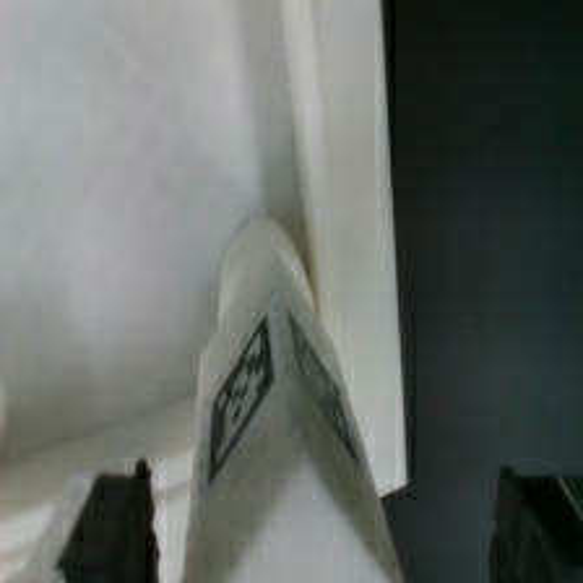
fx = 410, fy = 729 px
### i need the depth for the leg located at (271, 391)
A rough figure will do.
about 9 centimetres

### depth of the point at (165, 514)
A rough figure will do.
about 15 centimetres

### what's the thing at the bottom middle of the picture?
a white piece with a rounded tip

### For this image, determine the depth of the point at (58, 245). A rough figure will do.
about 15 centimetres

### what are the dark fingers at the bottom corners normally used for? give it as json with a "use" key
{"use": "gripping and holding objects"}

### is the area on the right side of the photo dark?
yes, it's nearly black

